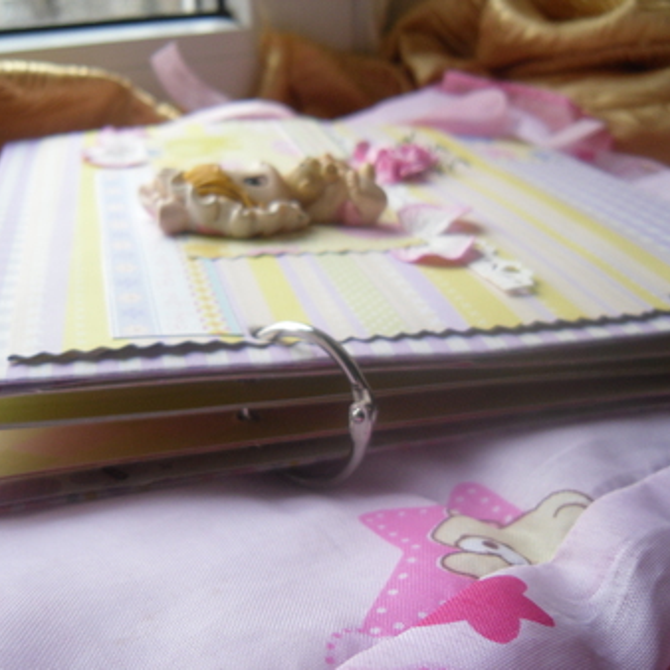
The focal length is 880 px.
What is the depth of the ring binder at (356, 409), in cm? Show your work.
Endpoints: (293, 321), (333, 485)
Real span ≈ 3.0 cm
Span in the image = √((333 − 293)² + (485 − 321)²) = 169 px
Depth = focal length × real span ÷ span in the image = 880 × 3.0 ÷ 169 = 15.6 cm
